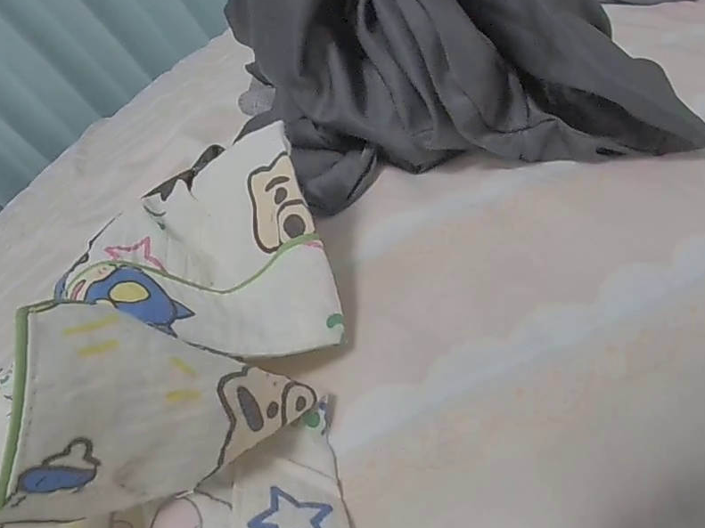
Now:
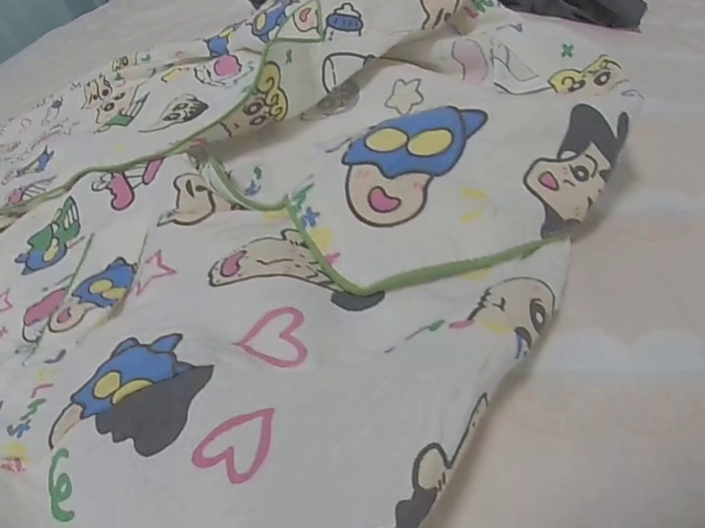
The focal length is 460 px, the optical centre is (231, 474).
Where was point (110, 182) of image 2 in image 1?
out of view
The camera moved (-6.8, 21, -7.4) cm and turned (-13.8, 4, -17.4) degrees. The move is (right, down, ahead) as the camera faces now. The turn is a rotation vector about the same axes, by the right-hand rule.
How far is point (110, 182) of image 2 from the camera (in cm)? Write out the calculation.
Match in image 1: out of view, so can't triangulate
Estimated depth ~ 23.5 cm
